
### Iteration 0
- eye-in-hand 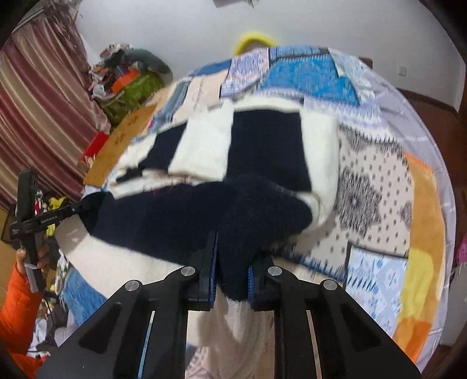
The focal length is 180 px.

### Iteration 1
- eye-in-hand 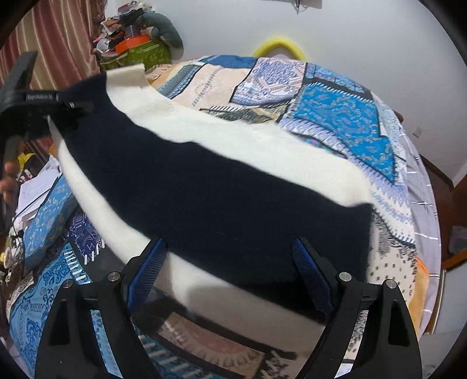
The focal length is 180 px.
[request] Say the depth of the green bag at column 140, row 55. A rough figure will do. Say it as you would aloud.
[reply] ninety-eight centimetres
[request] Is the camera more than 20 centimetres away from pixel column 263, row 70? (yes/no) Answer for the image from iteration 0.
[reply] yes
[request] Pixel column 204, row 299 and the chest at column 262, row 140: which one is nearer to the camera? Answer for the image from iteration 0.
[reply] pixel column 204, row 299
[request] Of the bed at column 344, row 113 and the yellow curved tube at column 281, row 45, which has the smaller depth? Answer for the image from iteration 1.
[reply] the bed
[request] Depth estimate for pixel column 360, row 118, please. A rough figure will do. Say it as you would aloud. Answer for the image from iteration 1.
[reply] thirty-three centimetres
